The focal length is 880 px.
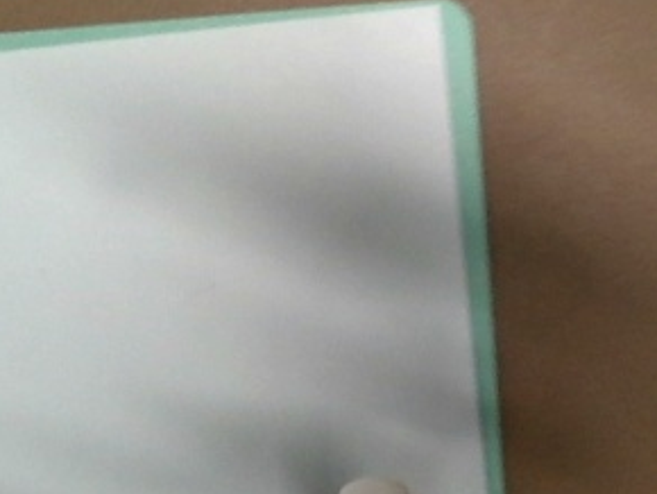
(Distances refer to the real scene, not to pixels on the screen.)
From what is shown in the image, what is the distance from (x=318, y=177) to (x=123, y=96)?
2.37 inches

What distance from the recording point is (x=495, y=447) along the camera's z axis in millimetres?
266

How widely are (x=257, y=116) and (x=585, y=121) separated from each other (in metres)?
0.095

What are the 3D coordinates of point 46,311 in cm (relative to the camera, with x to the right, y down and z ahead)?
(-8.3, 1.9, 27.3)

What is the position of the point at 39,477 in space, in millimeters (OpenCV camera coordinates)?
(-88, 71, 282)

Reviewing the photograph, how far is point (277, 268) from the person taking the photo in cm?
26.4

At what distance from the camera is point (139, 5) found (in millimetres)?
257

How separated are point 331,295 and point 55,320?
0.272ft

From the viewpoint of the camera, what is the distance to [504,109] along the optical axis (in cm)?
25.1

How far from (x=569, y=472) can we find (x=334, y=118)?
0.428 ft

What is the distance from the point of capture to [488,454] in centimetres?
26.6

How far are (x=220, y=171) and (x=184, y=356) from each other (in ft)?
0.188

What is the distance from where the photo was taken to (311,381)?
26.8 centimetres

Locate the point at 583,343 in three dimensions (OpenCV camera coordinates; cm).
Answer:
(7.8, 2.9, 25.9)

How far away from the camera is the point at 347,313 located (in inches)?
10.38

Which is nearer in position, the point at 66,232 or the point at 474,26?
the point at 474,26

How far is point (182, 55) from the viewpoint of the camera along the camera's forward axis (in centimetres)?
25.7

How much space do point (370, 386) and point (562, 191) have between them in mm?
82

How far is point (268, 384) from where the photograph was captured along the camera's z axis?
27.0cm
